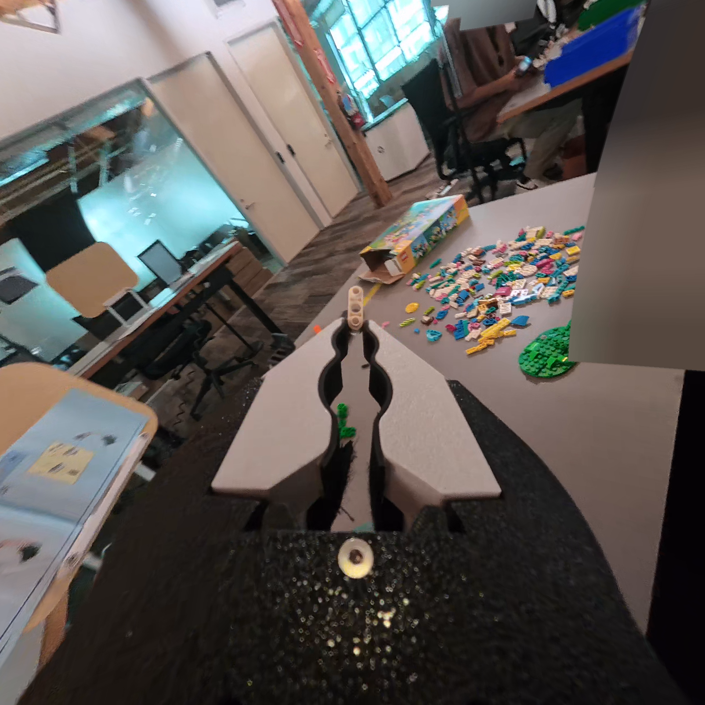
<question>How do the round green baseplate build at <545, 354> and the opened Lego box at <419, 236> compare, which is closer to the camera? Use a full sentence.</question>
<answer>From the camera's viewpoint, the closer of the round green baseplate build at <545, 354> and the opened Lego box at <419, 236> is the round green baseplate build.</answer>
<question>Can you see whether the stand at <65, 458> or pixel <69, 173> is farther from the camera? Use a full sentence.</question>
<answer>Measured from the camera, the farther of the stand at <65, 458> and pixel <69, 173> is pixel <69, 173>.</answer>
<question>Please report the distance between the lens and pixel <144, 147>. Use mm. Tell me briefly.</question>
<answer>Pixel <144, 147> is at a depth of 3296 mm.</answer>
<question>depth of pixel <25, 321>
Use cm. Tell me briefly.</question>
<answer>Along the camera's viewing axis, pixel <25, 321> is 276.4 cm out.</answer>
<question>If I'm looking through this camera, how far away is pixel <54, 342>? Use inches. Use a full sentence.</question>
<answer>From where the picture was taken, pixel <54, 342> is about 114.7 in away.</answer>
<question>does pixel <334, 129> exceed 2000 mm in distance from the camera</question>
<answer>yep</answer>
